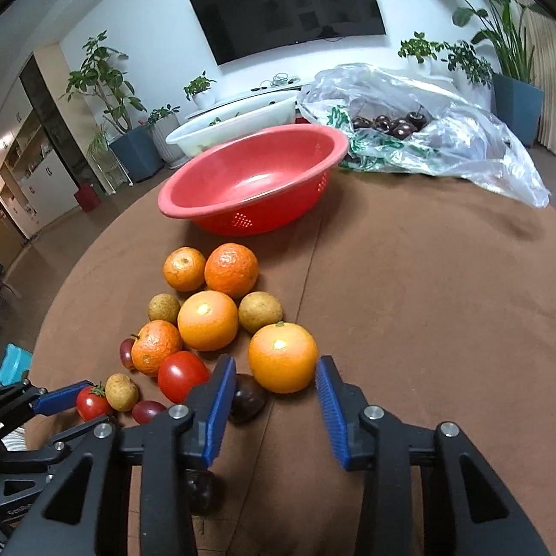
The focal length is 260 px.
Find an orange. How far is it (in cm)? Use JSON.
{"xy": [282, 350], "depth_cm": 12.0}
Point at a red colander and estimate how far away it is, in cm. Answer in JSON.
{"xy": [249, 186], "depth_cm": 30.3}
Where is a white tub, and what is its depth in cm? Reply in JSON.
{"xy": [196, 136], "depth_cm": 28.8}
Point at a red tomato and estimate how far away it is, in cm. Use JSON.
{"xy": [182, 369], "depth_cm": 13.5}
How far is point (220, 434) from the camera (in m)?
0.079
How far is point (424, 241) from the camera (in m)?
0.178
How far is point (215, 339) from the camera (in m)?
0.150
